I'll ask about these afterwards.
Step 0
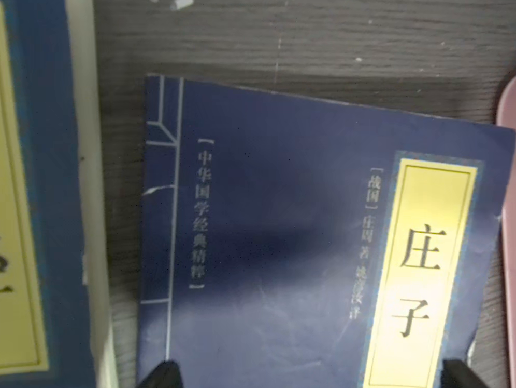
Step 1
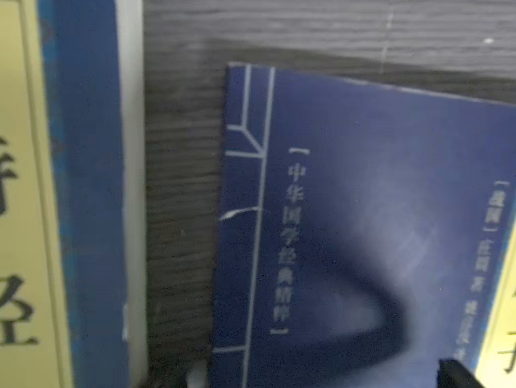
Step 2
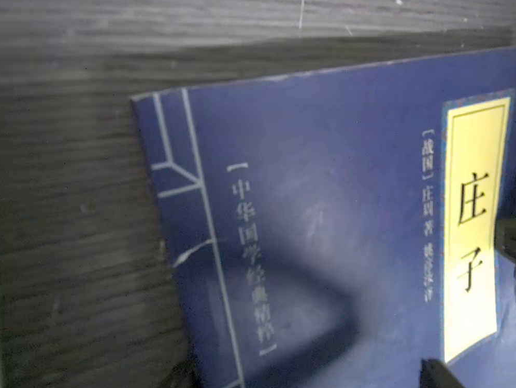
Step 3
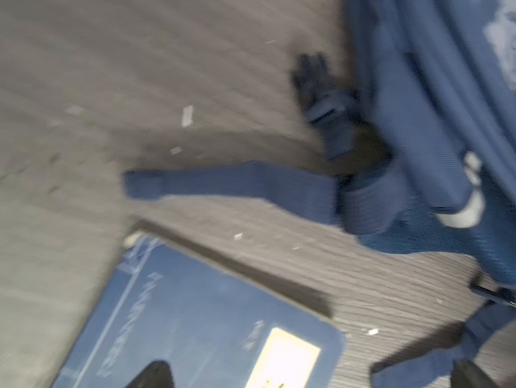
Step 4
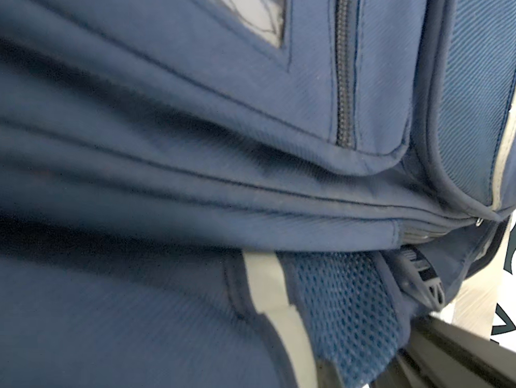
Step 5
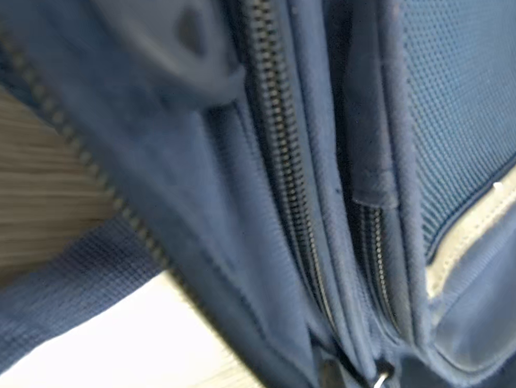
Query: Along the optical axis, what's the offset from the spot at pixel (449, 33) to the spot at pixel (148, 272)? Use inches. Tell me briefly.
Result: Roughly 1.6 inches farther from the camera.
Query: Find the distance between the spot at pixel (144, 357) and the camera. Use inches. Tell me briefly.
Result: Its depth is about 5.4 inches.
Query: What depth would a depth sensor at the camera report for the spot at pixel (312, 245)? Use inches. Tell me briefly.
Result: That's 3.4 inches.
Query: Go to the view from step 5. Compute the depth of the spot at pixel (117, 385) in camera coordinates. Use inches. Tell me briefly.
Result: It's 5.2 inches away.
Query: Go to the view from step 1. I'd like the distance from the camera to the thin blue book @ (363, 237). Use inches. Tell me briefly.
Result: I'd estimate 3.6 inches.
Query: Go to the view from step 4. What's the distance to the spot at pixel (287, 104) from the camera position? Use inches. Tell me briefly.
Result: Around 3.6 inches.
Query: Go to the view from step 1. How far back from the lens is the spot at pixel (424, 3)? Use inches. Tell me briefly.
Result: Roughly 3.4 inches.
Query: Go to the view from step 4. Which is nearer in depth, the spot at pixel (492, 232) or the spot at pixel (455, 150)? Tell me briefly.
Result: The spot at pixel (455, 150) sits closer.
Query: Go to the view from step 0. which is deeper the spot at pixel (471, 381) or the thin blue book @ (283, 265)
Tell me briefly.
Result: It's the thin blue book @ (283, 265).
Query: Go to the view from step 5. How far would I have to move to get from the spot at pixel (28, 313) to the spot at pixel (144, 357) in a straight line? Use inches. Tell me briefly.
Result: I'd say 1.8 inches.
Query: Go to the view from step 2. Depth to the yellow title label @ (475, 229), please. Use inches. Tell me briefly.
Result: That's 4.5 inches.
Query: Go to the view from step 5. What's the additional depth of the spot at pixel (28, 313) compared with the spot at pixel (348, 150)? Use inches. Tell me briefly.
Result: The spot at pixel (28, 313) is farther by 0.9 inches.
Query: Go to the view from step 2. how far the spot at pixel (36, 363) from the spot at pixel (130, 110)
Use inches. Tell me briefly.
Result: I'd say 2.3 inches.
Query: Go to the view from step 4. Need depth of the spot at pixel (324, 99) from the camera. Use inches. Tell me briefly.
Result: Depth: 4.0 inches.
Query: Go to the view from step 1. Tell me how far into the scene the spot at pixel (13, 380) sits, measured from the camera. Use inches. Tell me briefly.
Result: Roughly 3.4 inches.
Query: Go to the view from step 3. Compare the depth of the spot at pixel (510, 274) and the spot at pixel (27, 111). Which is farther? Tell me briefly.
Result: The spot at pixel (510, 274).
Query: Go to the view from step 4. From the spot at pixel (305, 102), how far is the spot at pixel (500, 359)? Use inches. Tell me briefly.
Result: Best guess: 4.8 inches.
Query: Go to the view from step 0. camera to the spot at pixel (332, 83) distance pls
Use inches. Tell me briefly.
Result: The camera is 5.1 inches from the spot at pixel (332, 83).
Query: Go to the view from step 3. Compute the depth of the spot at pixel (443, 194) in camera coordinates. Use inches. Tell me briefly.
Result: The spot at pixel (443, 194) sits about 7.2 inches away.
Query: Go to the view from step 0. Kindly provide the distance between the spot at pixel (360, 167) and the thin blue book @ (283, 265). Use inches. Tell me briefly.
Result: Roughly 1.7 inches.
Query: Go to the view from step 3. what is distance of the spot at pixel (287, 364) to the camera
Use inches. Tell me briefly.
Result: Somewhere near 7.8 inches.
